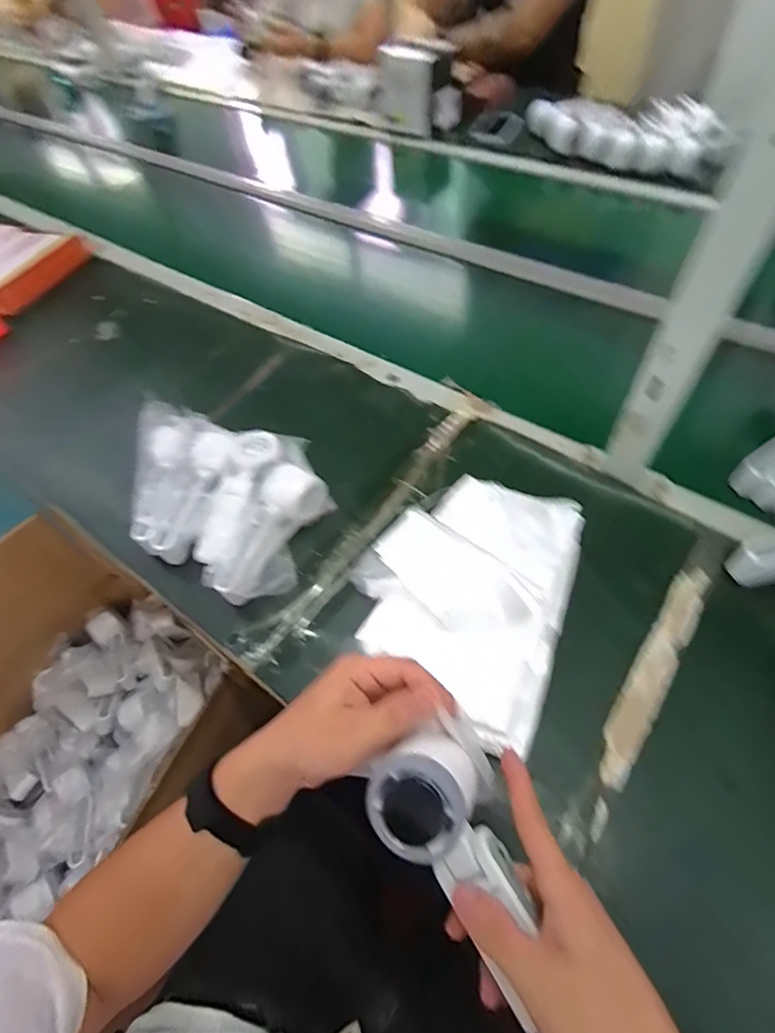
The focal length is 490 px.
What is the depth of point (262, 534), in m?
0.507
